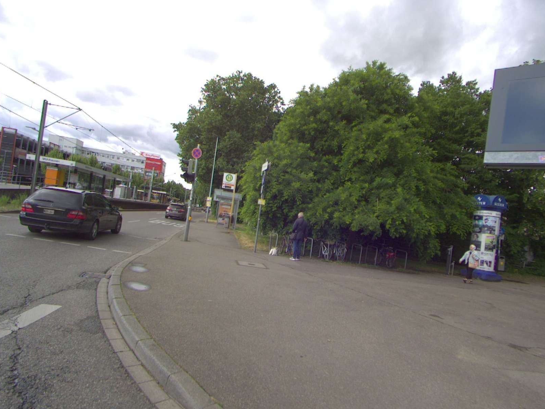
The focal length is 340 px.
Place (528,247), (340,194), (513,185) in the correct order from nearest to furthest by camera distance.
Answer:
(340,194) < (513,185) < (528,247)

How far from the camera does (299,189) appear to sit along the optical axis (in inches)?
632

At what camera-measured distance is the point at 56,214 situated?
923cm

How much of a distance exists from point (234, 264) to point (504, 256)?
60.3 ft

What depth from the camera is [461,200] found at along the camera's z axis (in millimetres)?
17094

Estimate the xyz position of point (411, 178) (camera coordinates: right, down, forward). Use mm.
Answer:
(6137, -1088, 14748)

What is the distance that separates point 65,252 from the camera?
810 centimetres

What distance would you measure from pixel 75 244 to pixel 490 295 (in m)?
12.8

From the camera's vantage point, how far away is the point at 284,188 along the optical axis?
15167 millimetres

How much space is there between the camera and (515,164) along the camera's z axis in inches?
174

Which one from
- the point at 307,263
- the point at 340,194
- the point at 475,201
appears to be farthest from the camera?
the point at 475,201

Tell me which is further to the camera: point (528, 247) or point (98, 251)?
point (528, 247)

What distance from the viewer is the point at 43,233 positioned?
33.6ft

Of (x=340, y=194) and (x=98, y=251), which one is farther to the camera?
(x=340, y=194)

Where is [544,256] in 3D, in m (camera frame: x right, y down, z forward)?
(18.83, 3.47, 22.97)

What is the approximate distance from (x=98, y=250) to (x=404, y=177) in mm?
12509

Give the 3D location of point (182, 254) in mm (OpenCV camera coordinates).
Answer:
(-2757, 1490, 10313)

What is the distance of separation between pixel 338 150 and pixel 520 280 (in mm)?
12699

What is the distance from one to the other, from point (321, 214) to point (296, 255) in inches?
101

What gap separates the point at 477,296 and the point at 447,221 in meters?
6.84

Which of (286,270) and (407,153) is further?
(407,153)

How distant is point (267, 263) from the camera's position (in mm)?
10689

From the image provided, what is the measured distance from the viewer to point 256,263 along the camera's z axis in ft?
33.6
